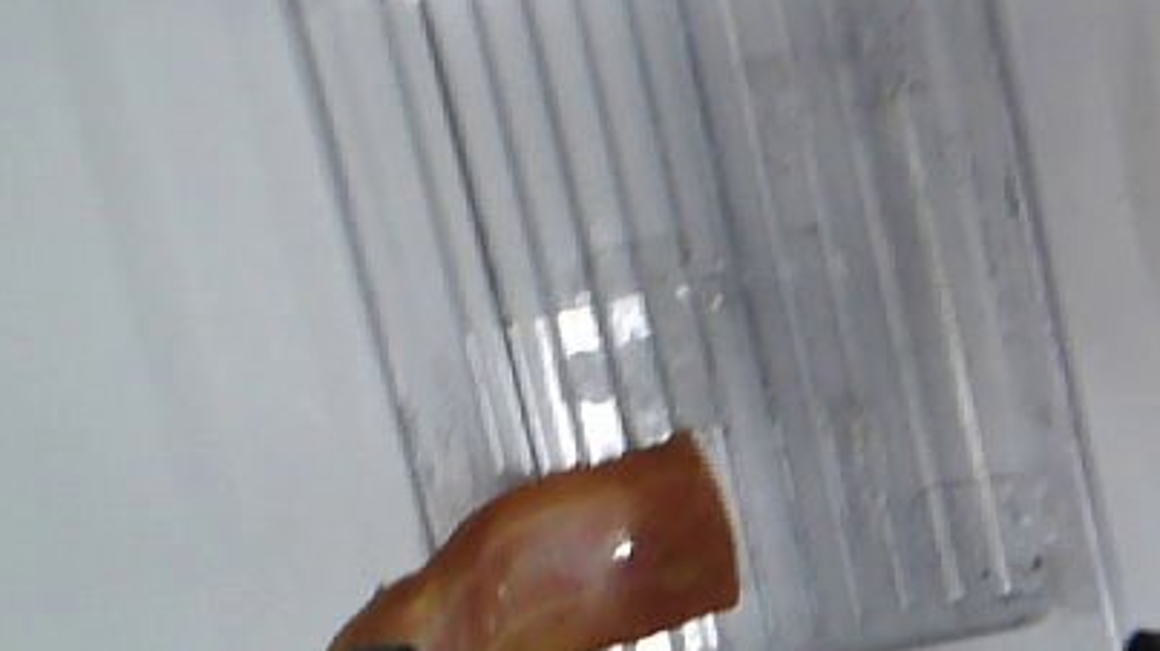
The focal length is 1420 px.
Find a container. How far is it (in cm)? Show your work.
Pixel: (660, 70)
Opposite edges: (380, 352), (1036, 224)
Size in the image = sqrt((1036 - 380)^2 + (352 - 224)^2) = 668 px
Physical size ≈ 15.0 cm
Distance = focal length * physical size / size in the image = 1420 * 15.0 / 668 = 31.9 cm
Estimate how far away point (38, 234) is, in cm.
31.8
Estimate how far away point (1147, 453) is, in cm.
32.5
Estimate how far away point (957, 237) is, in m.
0.32
